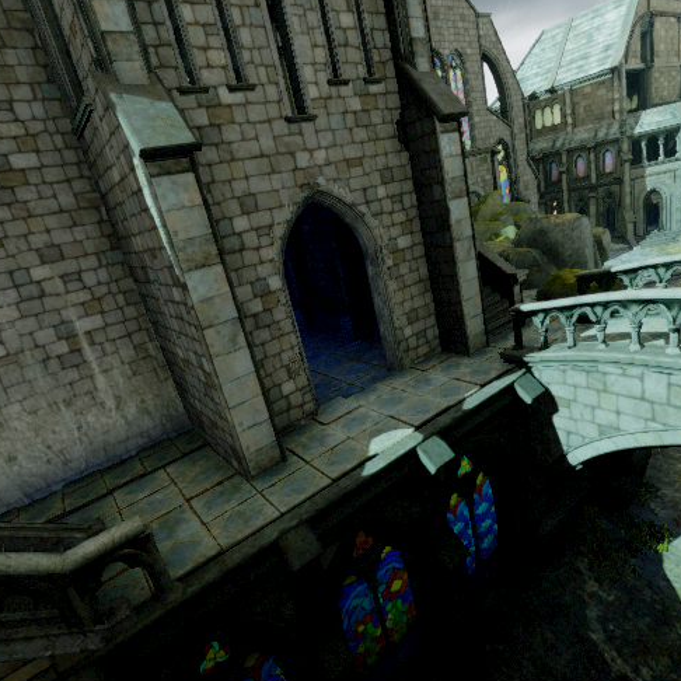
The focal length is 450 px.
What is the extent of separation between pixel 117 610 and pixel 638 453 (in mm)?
13634

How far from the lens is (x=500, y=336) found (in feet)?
42.1

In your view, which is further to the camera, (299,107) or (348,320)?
(348,320)

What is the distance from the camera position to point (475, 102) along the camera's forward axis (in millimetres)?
34065

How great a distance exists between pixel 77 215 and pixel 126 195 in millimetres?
2630

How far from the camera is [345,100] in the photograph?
10160mm

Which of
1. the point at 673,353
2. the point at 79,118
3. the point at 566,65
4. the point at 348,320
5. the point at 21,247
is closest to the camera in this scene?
the point at 673,353

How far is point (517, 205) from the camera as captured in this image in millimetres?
34418

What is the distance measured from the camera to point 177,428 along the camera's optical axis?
11614mm

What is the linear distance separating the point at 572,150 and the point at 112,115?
4395 cm

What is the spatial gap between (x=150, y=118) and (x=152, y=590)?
7138 mm

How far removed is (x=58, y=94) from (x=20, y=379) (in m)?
6.21

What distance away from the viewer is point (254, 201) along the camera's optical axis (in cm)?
928

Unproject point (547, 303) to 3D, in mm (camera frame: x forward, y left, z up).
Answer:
(9934, -4705, 836)

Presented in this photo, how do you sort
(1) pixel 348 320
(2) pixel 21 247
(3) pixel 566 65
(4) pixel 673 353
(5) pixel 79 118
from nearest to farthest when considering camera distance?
(4) pixel 673 353
(5) pixel 79 118
(2) pixel 21 247
(1) pixel 348 320
(3) pixel 566 65

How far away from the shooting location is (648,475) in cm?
1458

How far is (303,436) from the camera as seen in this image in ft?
33.2

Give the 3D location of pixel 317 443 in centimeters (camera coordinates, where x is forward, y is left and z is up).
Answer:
(953, 46, -219)

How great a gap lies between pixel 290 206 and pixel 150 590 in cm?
742

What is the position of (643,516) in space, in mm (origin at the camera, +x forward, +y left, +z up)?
(13086, -9203, -5329)

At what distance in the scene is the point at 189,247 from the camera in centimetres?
768

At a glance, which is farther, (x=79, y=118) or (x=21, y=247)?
(x=21, y=247)

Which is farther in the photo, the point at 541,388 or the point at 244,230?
the point at 541,388
